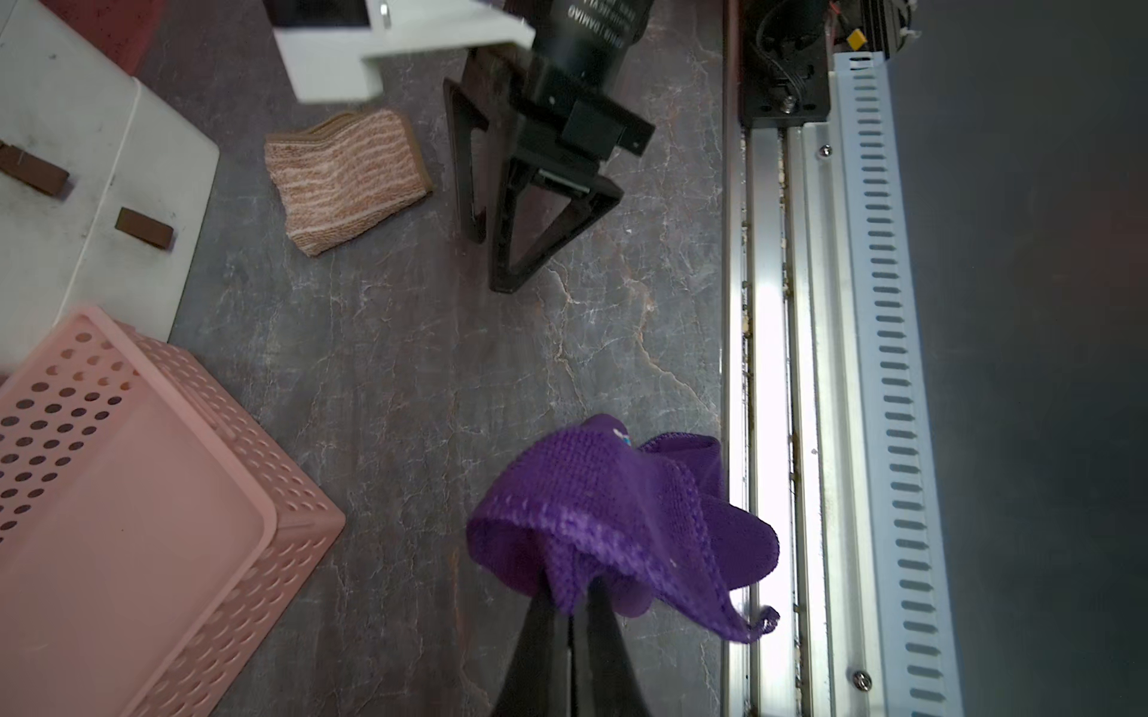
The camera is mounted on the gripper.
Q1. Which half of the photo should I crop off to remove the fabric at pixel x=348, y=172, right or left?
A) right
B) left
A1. B

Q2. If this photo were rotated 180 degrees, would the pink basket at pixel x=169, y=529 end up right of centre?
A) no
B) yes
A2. B

